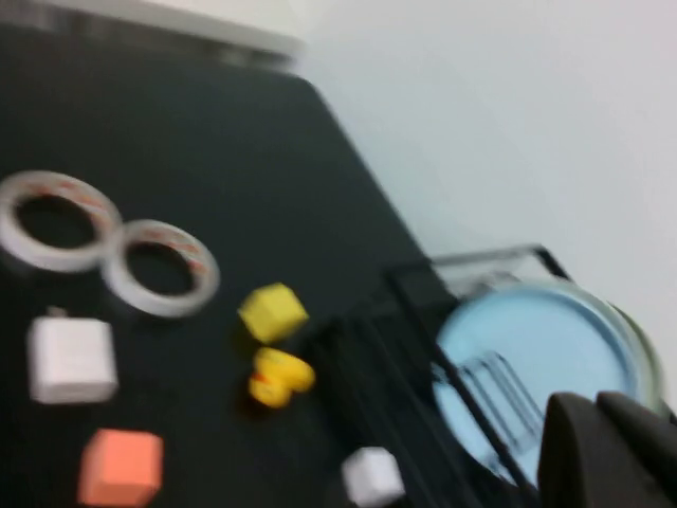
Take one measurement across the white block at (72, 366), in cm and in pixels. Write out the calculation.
Physical size ≈ 5.8 cm
Opposite edges: (72, 318), (72, 403)
Size in pixels = 403 − 318 = 85 px
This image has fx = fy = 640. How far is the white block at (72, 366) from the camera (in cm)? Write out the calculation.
Distance = focal length × physical size / size in pixels = 640 × 5.8 / 85 = 43.7 cm
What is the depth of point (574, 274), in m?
0.74
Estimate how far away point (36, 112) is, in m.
0.58
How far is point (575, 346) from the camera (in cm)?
59.3
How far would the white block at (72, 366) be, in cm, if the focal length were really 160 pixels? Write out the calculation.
Distance = focal length × physical size / size in pixels = 160 × 5.8 / 85 = 10.9 cm
